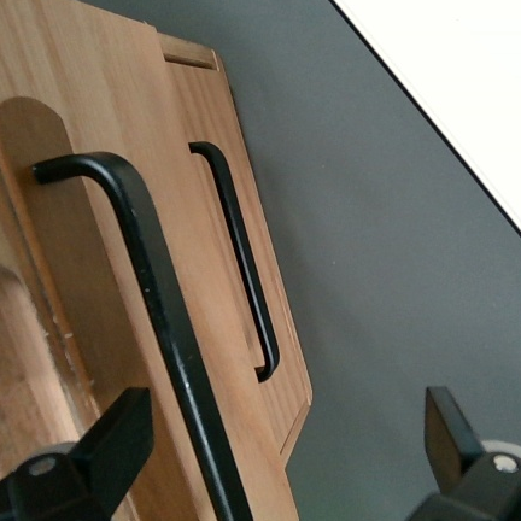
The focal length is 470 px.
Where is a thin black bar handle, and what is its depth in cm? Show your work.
Position in the image: (205, 148)
Edge pixels: (204, 141), (273, 373)
Size in pixels = sqrt((273 - 204)**2 + (373 - 141)**2) = 242 px
Real size ~ 16.2 cm
Distance from the camera = focal length * real size / size in pixels = 470 * 16.2 / 242 = 31.5 cm
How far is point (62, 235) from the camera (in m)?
0.163
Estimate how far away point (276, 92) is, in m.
0.401
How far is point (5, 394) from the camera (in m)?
0.139
